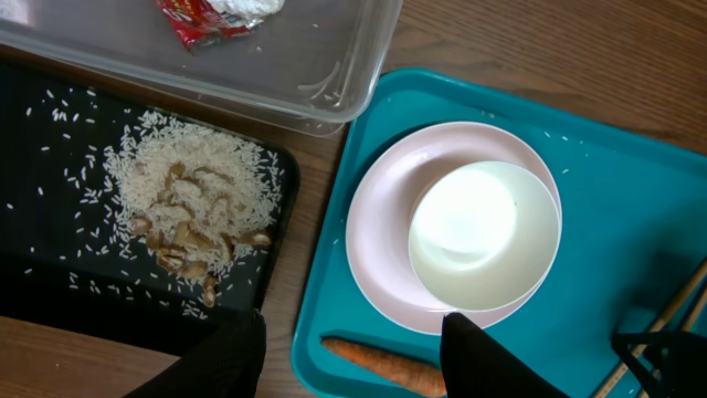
**To get the pale round plate at pixel (x=447, y=145) over to the red wrapper at pixel (x=202, y=27), would it have to go right or left in the image?**
left

**Toward which side of the frame must the red wrapper at pixel (x=202, y=27) be moved to get to the carrot at pixel (x=411, y=374)? Say left or right.**
right

**To get the pale round plate at pixel (x=447, y=145) to the red wrapper at pixel (x=202, y=27), which way does it have to go in the frame: down or up?**
up

**Relative to the pale round plate at pixel (x=447, y=145), is the carrot at pixel (x=411, y=374) up or down in the image?**
down

